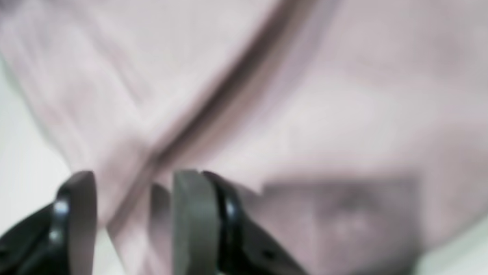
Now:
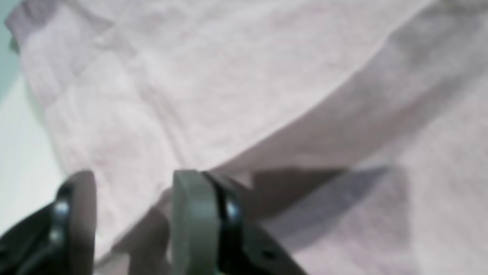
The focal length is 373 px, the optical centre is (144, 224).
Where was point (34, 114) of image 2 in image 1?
[12, 87]
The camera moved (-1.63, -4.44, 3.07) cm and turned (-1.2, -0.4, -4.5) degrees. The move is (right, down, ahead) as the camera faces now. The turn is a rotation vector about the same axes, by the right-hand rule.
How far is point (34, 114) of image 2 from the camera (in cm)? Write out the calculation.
Match in image 1: (12, 87)
Lens distortion: small
With the camera's turn undone = (12, 87) rotated by (1.2, 0.4, 4.5) degrees = (25, 68)
Parallax in y = 68 - 114 = -46 px
Pixels from centre = 68 - 224 = -156 px
Depth = (focal length × move down - pixels from centre × move ahead) / parallax = (373 × (-4.44) - (-156) × 3.07) / (-46) = (-1656.12 - (-478.92)) / (-46) = -1177.2 / (-46) = 25.6 cm
